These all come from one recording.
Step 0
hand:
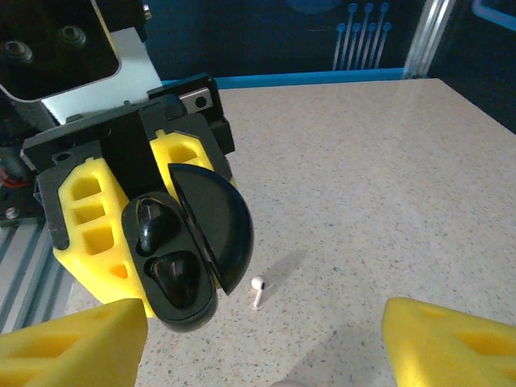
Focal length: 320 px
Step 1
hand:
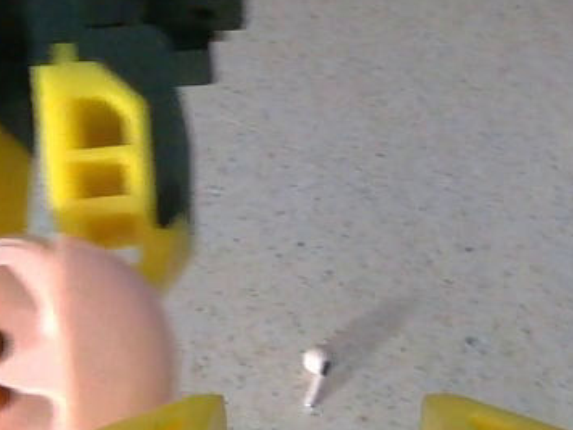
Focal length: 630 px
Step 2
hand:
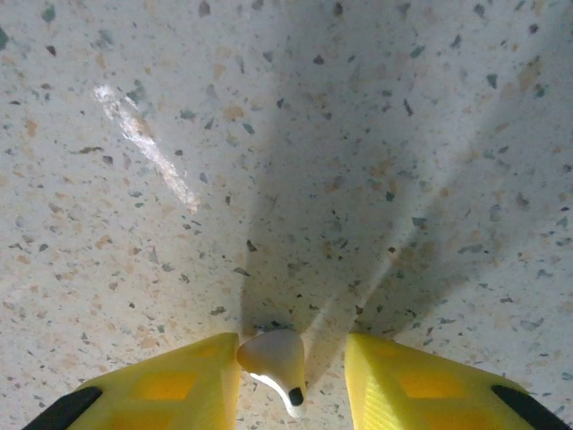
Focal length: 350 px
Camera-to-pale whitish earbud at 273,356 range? ~8.2 cm.
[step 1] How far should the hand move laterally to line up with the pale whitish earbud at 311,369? Left by 0.3 cm.
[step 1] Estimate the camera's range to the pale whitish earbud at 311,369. ~33.0 cm.
